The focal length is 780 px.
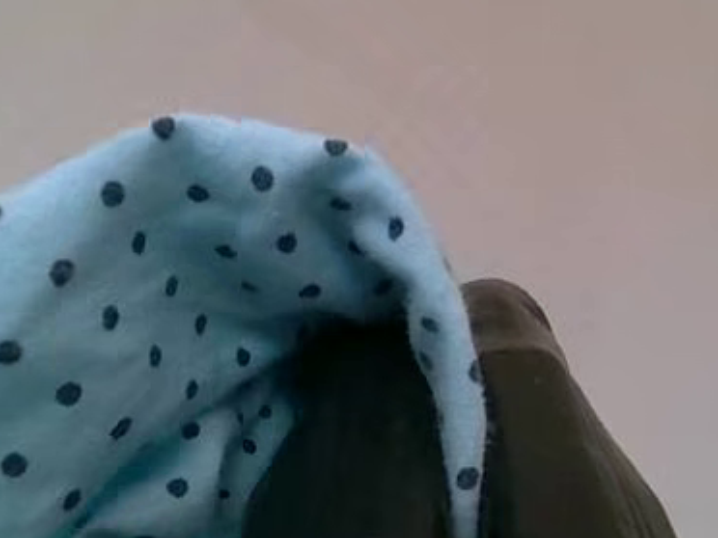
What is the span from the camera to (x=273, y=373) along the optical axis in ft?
0.257

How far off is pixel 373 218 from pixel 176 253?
1.8cm

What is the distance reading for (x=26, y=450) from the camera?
0.215ft

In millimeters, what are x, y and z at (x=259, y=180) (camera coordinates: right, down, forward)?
(-9, -8, 68)

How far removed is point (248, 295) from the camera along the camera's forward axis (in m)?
0.074

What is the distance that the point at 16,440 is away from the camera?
0.065 meters

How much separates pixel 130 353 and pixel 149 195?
0.014 metres

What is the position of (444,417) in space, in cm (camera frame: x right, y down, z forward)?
(0.7, 1.2, 6.2)

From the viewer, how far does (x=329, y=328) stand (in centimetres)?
7.4

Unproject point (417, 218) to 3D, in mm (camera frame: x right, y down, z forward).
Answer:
(5, -4, 68)

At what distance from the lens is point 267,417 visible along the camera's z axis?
3.13 inches

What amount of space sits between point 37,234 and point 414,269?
0.102 feet

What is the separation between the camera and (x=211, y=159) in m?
0.067

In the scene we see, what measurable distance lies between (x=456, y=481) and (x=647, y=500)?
0.65 inches

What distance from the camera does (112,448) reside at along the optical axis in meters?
0.070

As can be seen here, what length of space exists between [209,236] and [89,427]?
2.0 centimetres

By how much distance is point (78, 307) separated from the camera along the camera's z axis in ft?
0.215
